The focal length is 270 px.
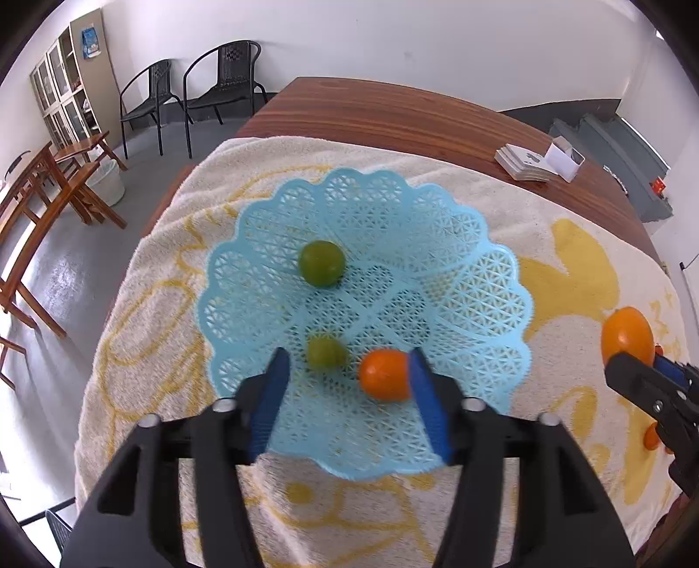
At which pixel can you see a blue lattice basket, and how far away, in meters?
(437, 245), 0.214 meters

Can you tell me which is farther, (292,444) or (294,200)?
(294,200)

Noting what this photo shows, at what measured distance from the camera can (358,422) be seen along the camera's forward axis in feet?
0.489

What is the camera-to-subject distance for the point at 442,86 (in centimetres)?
131.1

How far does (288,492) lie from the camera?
12.5cm

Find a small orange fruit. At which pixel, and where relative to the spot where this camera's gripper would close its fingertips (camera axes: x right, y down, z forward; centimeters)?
(384, 373), offset (2.2, 1.6, 1.7)

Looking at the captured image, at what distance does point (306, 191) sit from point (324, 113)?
0.920 feet

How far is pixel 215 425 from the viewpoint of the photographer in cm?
6.4

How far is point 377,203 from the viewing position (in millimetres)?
220

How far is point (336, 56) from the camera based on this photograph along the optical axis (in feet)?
4.178

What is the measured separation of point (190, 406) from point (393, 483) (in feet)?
0.495

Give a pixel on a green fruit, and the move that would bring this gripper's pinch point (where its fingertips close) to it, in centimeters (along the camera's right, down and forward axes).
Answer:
[321,262], offset (-1.7, -5.1, 5.9)

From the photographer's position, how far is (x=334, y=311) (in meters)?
0.200

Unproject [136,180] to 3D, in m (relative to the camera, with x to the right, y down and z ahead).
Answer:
(-1.608, -0.804, 1.462)

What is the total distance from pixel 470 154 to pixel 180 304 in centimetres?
42.8

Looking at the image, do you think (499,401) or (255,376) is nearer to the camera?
(255,376)

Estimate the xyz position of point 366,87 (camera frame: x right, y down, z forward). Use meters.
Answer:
(0.044, -0.438, 0.474)

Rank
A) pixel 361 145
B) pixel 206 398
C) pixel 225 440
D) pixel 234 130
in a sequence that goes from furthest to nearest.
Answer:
pixel 234 130 → pixel 361 145 → pixel 206 398 → pixel 225 440

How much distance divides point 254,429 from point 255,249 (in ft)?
0.470

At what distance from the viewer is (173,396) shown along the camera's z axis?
15.8 cm
